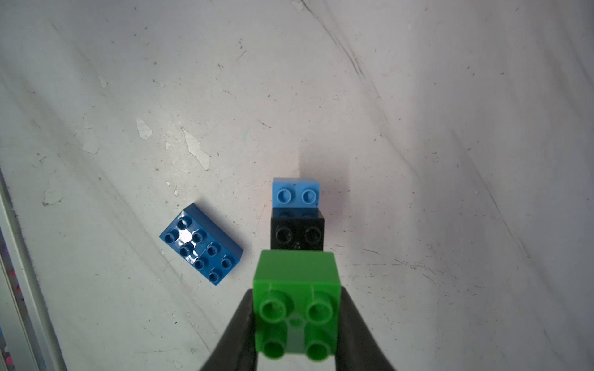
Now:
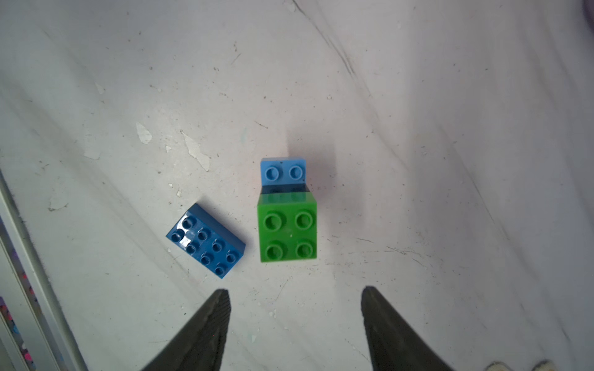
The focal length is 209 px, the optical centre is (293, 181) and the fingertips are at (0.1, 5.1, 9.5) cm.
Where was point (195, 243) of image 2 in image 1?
[189, 246]
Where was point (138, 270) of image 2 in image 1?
[130, 273]
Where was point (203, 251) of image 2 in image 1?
[197, 254]
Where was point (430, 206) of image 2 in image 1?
[442, 217]
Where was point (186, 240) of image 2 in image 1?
[180, 242]
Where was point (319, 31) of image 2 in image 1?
[326, 30]
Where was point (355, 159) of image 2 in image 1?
[362, 163]
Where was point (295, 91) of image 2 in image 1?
[301, 91]
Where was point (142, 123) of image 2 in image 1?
[143, 118]
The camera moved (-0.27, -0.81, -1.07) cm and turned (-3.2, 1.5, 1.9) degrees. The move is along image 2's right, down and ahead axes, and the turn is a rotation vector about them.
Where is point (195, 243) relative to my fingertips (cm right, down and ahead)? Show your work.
Same point in image 1: (189, 246)
Lens distortion: small
Corrected for the turn = (189, 246) rotated by (3.2, -1.5, -1.9) degrees = (186, 238)
Shift in x = 186 - 195 = -9 px, too small to triangulate
Depth by eye ≈ 18.9 cm
Right of the camera ≈ -8.9 cm
Down from the camera ≈ 5.2 cm
From the fingertips = (right, down, depth) - fingertips = (-8.9, 5.2, 18.9) - (0.1, 5.1, 9.5) = (-9.0, 0.1, 9.4) cm
If I closed now, would that point be between the fingertips? no
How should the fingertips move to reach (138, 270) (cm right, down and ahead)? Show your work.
Same point in image 1: (130, 273)
Lens distortion: small, but non-square pixels can throw off triangulation
Depth by eye ≈ 21.1 cm
Right of the camera ≈ -15.7 cm
Down from the camera ≈ 8.4 cm
From the fingertips = (right, down, depth) - fingertips = (-15.7, 8.4, 21.1) - (0.1, 5.1, 9.5) = (-15.8, 3.3, 11.6) cm
If I closed now, would that point be between the fingertips? no
